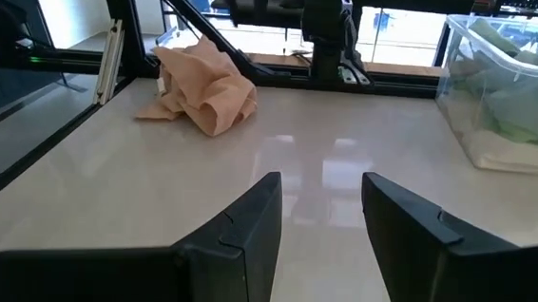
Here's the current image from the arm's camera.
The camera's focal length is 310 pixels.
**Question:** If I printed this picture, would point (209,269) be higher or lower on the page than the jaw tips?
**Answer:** lower

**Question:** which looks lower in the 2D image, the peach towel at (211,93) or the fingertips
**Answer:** the fingertips

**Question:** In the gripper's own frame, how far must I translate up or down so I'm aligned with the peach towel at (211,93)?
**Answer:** 0.046 m down

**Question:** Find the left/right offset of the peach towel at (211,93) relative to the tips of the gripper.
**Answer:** 0.132 m left

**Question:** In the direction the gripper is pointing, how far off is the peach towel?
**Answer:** approximately 0.333 m

